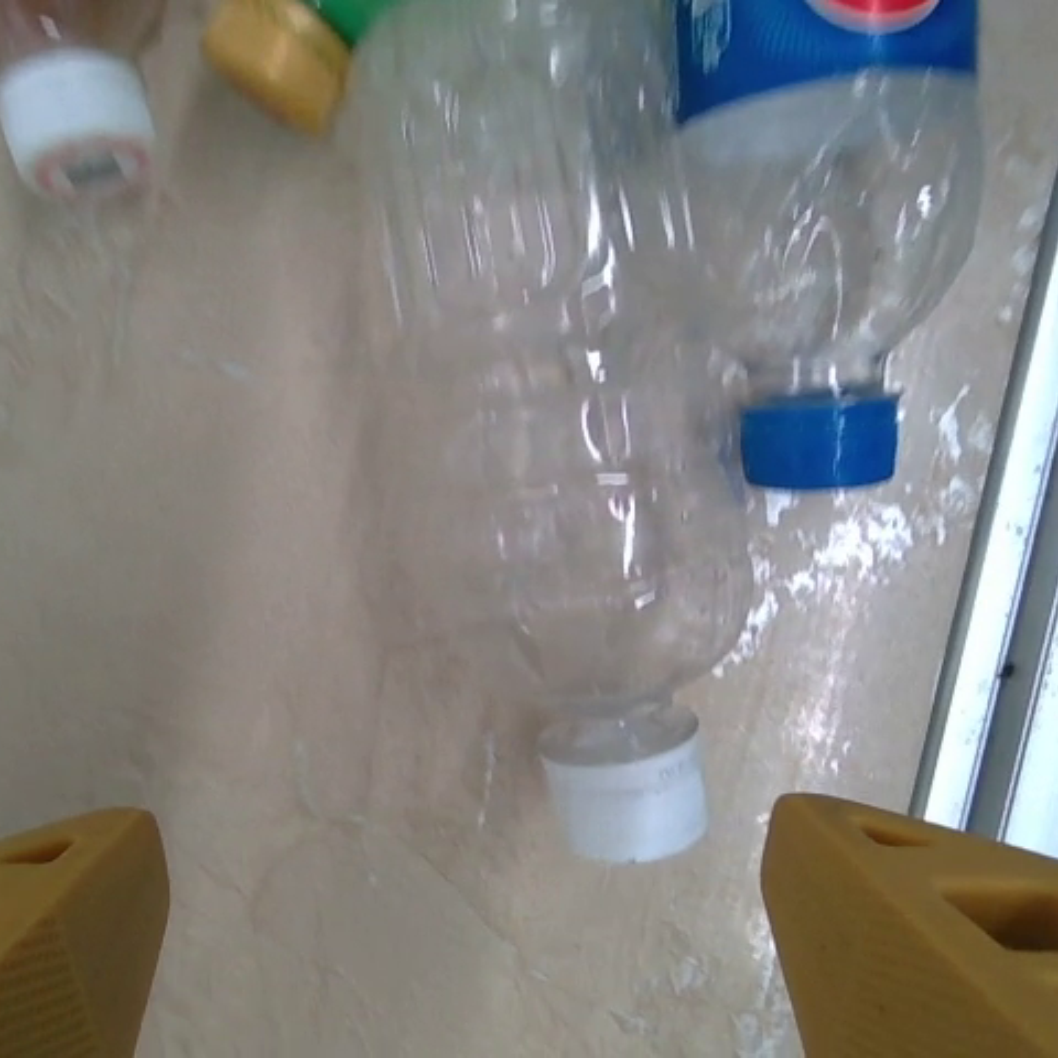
1. If image x increased to the left instead, would the x of the blue-labelled bottle seen at (x=823, y=133) minus the x of the white cap seen at (x=629, y=796) be positive or negative?
negative
2. Sweeping your eyes across this photo in one direction, from which side, left or right, should you start so that the white cap seen at (x=629, y=796) is seen before the blue-labelled bottle seen at (x=823, y=133)?
left
3. In top-left-origin pixel coordinates, would checking whether the y of the blue-labelled bottle seen at (x=823, y=133) is below the y of the white cap seen at (x=629, y=796) numerically return true?
yes
